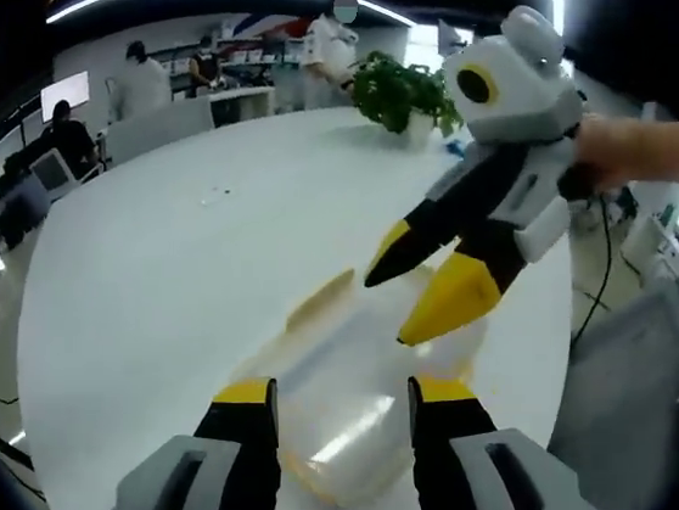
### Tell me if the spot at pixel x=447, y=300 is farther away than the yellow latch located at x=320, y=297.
no

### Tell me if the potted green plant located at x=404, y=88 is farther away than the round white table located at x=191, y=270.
yes

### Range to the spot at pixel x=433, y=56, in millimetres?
about 3897 millimetres

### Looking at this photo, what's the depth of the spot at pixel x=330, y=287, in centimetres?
about 28.1 centimetres

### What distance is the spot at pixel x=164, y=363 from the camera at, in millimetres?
about 191 millimetres

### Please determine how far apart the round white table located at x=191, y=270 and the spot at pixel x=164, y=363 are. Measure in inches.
about 5.0 inches

